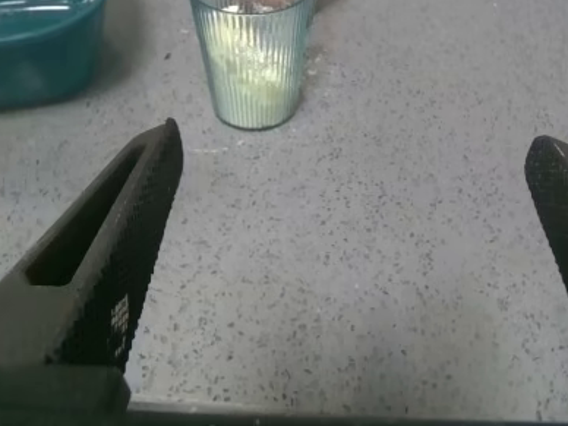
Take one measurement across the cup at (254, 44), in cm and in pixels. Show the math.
True span ~ 7.5 cm
Edge pixels: (201, 44), (305, 44)
Apparent span = 305 - 201 = 104 px
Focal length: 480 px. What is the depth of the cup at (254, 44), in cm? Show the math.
Distance = focal length * true span / apparent span = 480 * 7.5 / 104 = 34.6 cm
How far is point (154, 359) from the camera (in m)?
0.26
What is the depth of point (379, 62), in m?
0.46
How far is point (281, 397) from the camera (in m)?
0.25
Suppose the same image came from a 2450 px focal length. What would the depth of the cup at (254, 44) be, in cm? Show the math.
Distance = focal length * true span / apparent span = 2450 * 7.5 / 104 = 176.7 cm
